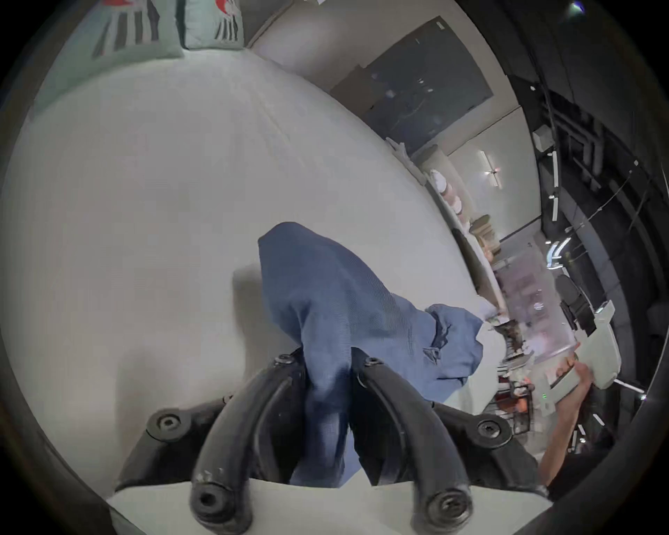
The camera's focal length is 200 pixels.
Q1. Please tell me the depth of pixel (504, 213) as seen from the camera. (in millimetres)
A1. Roughly 3517 millimetres from the viewpoint.

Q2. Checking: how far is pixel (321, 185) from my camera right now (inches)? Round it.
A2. Approximately 11 inches.

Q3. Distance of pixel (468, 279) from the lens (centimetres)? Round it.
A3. Somewhere near 79 centimetres.

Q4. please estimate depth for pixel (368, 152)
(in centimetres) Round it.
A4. About 59 centimetres.

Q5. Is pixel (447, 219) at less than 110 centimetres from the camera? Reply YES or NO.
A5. NO

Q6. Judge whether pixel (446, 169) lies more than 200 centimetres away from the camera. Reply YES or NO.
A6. YES

